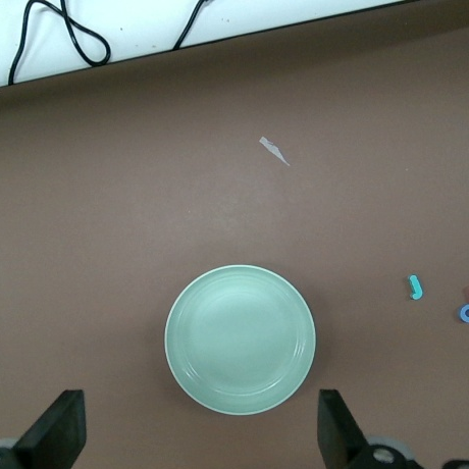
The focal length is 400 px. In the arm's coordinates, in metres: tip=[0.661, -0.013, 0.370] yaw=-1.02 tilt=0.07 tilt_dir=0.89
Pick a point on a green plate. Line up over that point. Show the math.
Green plate: at (239, 328)
Going straight down, the gripper lands at: (226, 287)
Gap right in the image: about 0.016 m
Gap up in the image: about -0.057 m
Image right, in the arm's axes = (cos(yaw), sin(yaw)) = (cos(-1.02), sin(-1.02)) = (0.523, -0.852)
Image up, in the arm's axes = (-sin(yaw), cos(yaw)) = (0.852, 0.523)
Move = gap right * image right + gap up * image up = 0.016 * (0.523, -0.852) + (-0.057) * (0.852, 0.523) = (-0.040, -0.043) m
Goal = tip + move = (0.661, -0.013) + (-0.040, -0.043) = (0.621, -0.056) m
Distance to move = sqrt((-0.040)^2 + (-0.043)^2) = 0.059 m
Lined up before moving (within 0.02 m)? 0.059 >= 0.02, so no
